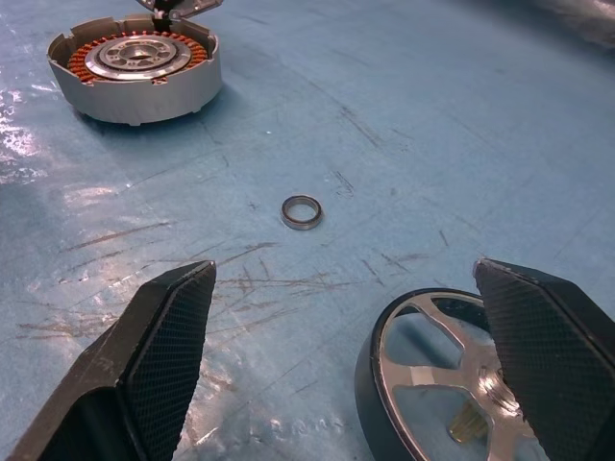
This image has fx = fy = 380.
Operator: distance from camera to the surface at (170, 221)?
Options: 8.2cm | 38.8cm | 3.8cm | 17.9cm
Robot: 17.9cm
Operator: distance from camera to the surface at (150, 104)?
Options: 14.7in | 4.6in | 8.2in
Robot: 8.2in
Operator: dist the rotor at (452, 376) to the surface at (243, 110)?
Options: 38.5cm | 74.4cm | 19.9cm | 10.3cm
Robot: 19.9cm
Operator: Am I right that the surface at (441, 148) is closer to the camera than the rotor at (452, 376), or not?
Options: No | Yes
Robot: No
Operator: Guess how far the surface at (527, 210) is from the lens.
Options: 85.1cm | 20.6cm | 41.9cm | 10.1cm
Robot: 20.6cm
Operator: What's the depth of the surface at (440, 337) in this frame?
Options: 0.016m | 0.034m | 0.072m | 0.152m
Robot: 0.152m
